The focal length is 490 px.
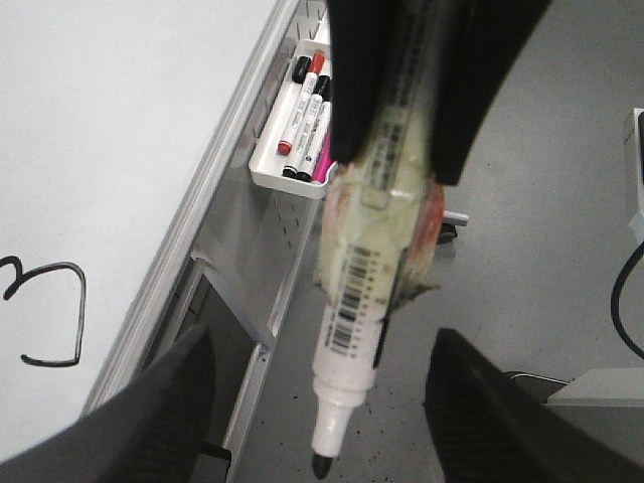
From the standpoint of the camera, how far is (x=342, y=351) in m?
0.103

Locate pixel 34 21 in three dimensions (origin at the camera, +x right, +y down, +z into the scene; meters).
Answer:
(-0.151, -0.105, 0.263)

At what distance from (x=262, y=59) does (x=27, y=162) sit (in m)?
0.201

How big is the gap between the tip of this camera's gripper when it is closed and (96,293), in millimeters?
207

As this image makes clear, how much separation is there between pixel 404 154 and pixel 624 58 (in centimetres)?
170.8

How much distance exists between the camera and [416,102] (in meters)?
0.091

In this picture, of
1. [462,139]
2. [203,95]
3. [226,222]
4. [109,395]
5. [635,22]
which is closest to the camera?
[462,139]

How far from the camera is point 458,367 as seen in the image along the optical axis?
9.5cm

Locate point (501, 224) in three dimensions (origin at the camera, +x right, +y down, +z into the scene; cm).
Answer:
(44.9, 0.9, 124.8)

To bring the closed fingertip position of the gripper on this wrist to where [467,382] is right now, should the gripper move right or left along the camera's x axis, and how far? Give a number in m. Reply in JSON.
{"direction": "right", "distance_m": 0.027}

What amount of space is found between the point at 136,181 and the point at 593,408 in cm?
64.5

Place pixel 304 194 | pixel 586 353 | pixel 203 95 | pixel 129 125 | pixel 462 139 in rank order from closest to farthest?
pixel 462 139 < pixel 129 125 < pixel 203 95 < pixel 304 194 < pixel 586 353

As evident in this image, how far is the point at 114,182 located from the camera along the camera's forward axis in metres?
0.293

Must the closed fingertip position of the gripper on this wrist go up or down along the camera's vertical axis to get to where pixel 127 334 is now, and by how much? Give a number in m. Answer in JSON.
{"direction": "down", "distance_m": 0.033}

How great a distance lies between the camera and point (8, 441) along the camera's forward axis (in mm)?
241

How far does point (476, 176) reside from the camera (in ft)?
4.348

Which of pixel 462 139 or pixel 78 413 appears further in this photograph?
pixel 78 413

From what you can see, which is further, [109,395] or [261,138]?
[261,138]

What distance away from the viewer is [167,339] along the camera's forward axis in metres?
0.407

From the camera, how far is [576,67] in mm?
1479

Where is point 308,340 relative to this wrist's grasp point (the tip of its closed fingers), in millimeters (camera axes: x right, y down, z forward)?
(-32, 239, 1018)

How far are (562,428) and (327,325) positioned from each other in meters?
0.046

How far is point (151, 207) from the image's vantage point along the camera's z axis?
0.311 meters

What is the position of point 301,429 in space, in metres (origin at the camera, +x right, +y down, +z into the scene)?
(-0.044, 0.432, 1.038)

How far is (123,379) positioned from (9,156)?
0.439 feet

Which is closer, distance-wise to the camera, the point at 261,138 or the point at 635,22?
the point at 261,138

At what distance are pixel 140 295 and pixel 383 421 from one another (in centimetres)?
85.5
